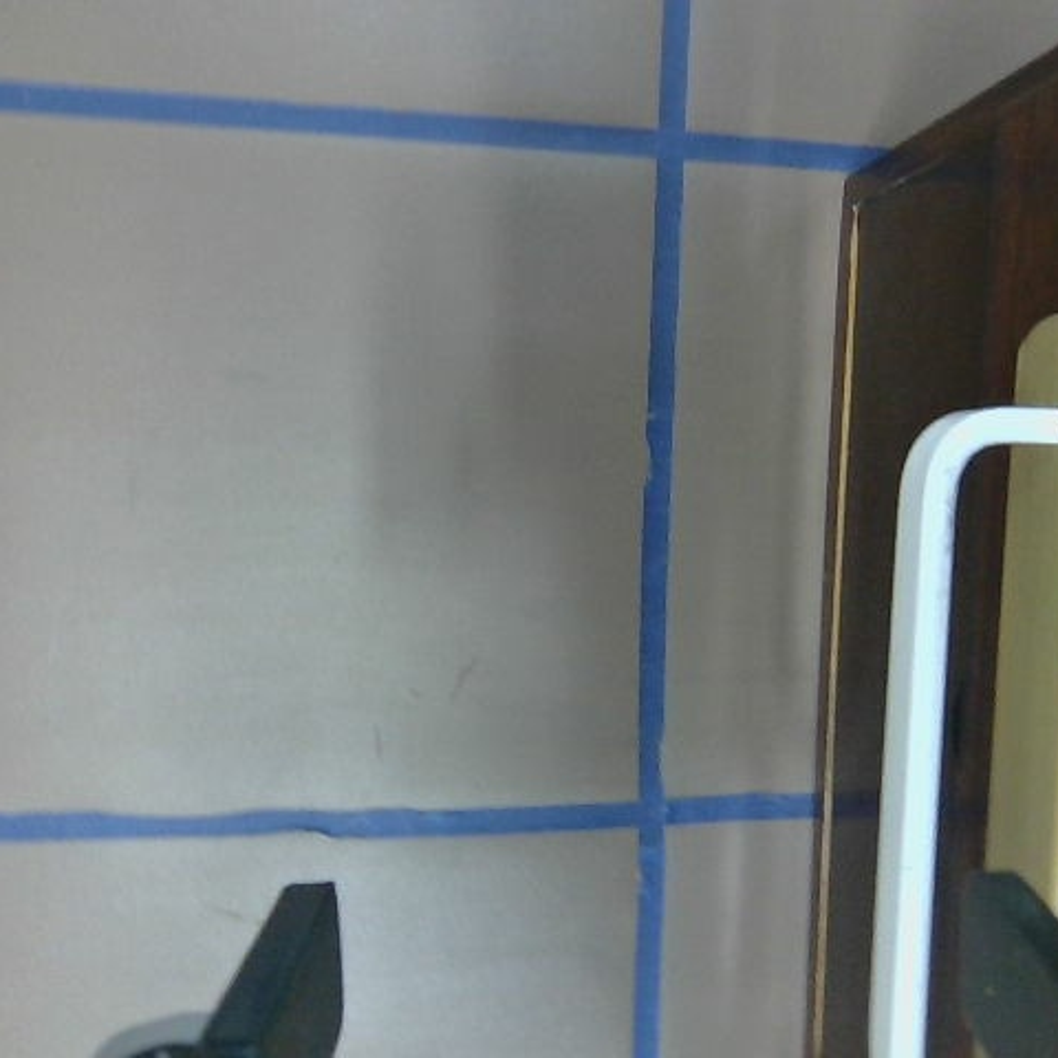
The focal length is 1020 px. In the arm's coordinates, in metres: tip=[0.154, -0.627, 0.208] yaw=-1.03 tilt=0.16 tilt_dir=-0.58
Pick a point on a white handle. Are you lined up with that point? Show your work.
White handle: at (953, 439)
Where the gripper would land: (519, 669)
Gap right in the picture ≈ 0.086 m
Gap up in the picture ≈ 0.075 m
Picture right, in the arm's axes = (cos(yaw), sin(yaw)) = (cos(-1.03), sin(-1.03)) = (0.515, -0.857)
Picture up, in the arm's axes = (-sin(yaw), cos(yaw)) = (0.857, 0.515)
Move = gap right × picture right + gap up × picture up = 0.086 × (0.515, -0.857) + 0.075 × (0.857, 0.515) = (0.109, -0.035) m
Target = tip + move = (0.154, -0.627) + (0.109, -0.035) = (0.263, -0.662) m
Length of the move = √(0.109² + (-0.035)²) = 0.114 m
Lined up (within 0.02 m)? 0.114 ≥ 0.02, so no
